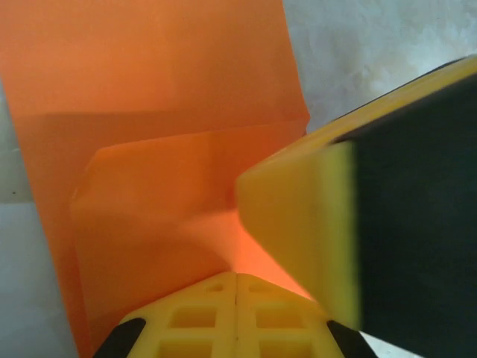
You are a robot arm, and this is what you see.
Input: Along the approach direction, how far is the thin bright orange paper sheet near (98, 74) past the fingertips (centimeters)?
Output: About 1.1 centimeters, forward only.
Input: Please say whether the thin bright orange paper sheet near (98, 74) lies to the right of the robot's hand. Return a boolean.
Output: False
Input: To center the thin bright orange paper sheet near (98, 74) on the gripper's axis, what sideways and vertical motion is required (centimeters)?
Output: It's 3.6 centimeters to the left and 6.4 centimeters up in the gripper's frame.
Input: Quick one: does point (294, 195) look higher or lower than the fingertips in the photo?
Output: In the photo, point (294, 195) appears higher than the fingertips.
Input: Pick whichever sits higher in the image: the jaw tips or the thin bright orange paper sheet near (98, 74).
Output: The thin bright orange paper sheet near (98, 74) is higher in the image.
